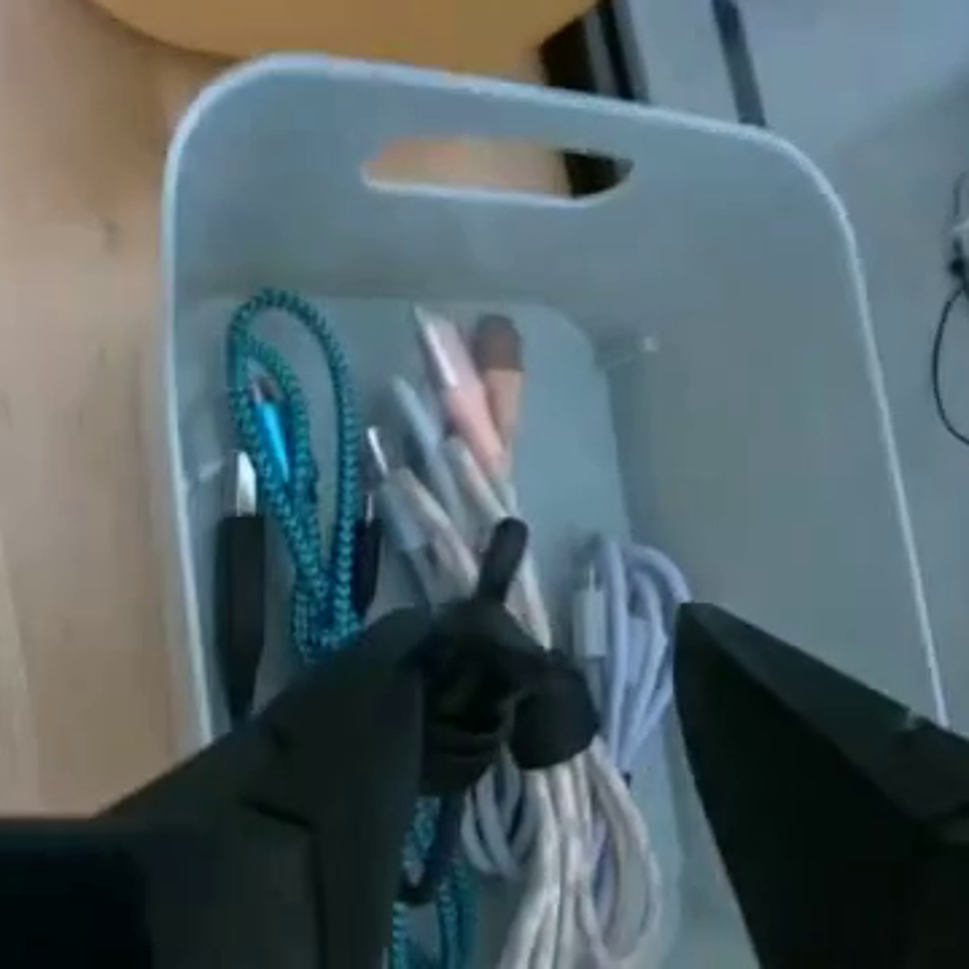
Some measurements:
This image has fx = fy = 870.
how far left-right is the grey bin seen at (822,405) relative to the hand 66 mm to the right
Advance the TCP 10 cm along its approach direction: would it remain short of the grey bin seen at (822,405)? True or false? false
